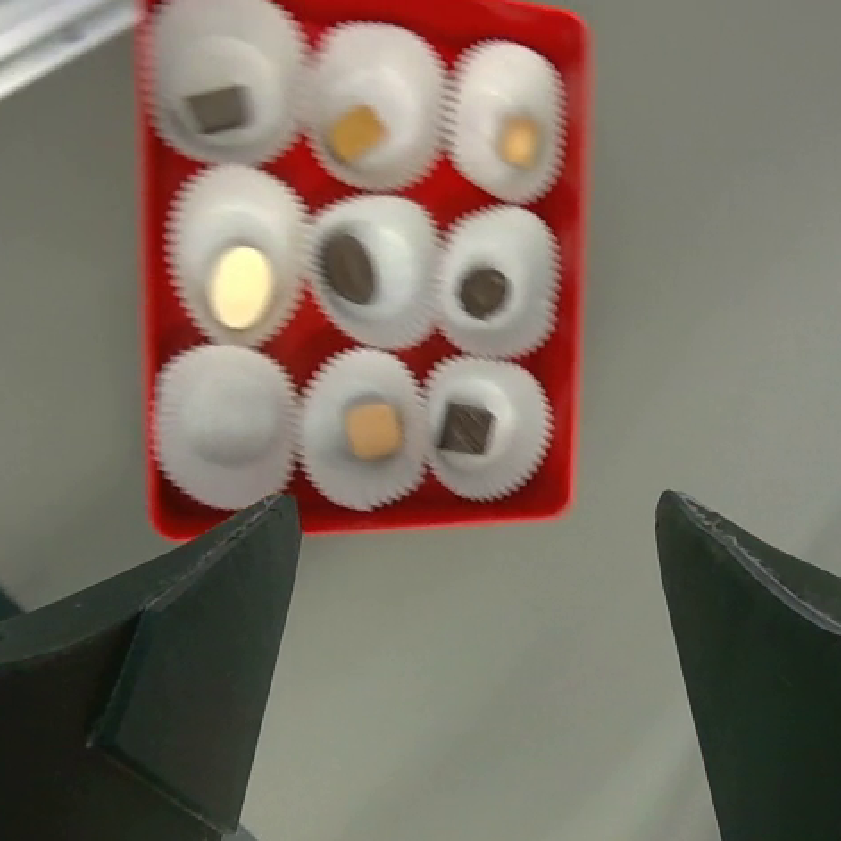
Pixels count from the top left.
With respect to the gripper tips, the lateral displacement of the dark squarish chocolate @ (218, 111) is 0.119 meters left.
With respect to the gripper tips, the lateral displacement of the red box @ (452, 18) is 0.013 meters left.
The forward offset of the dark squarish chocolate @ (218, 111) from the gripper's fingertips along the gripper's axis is 0.228 meters.
